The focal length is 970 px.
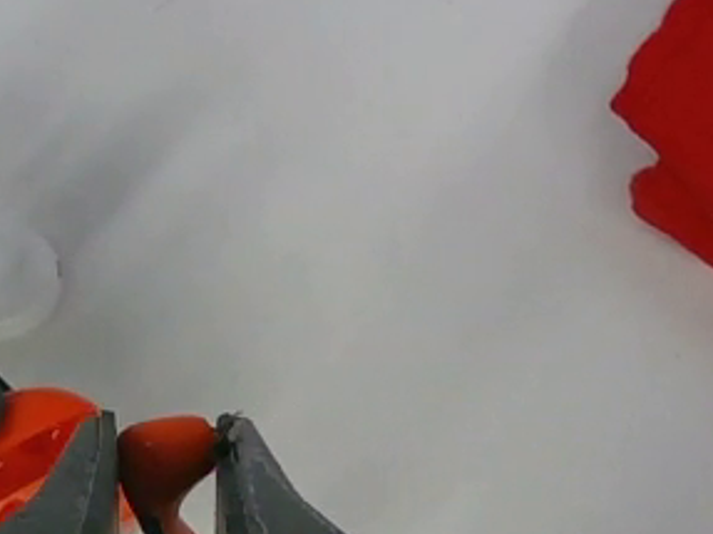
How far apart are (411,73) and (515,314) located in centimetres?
11.4

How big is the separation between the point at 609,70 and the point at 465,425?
0.15 metres

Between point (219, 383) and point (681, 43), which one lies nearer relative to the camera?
point (681, 43)

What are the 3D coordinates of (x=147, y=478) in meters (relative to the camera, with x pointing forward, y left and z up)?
(0.133, 0.029, -0.030)

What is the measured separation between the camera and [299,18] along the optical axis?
0.44 meters

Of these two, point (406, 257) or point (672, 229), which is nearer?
point (672, 229)

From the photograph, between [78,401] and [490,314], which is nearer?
[78,401]

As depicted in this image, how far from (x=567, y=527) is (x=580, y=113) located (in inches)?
6.36

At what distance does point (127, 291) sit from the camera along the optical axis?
1.288 feet

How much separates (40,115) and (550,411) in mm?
254

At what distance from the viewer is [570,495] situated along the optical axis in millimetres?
348

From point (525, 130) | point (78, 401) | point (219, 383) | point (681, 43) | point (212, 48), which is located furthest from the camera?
point (212, 48)

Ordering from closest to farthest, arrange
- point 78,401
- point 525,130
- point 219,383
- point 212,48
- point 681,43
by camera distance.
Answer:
point 78,401
point 681,43
point 219,383
point 525,130
point 212,48

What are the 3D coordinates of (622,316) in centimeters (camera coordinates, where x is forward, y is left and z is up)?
(37.1, -9.4, -1.9)

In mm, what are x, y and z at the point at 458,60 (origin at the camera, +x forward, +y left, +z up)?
(419, -40, 84)

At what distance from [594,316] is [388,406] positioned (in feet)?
0.27

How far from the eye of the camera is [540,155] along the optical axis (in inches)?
15.70

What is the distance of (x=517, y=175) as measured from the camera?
0.40 metres

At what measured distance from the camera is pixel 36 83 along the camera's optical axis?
43.8 cm

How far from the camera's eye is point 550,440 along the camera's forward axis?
355 mm

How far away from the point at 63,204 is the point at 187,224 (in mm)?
58

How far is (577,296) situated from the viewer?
37.5 cm

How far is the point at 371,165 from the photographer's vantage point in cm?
40.5
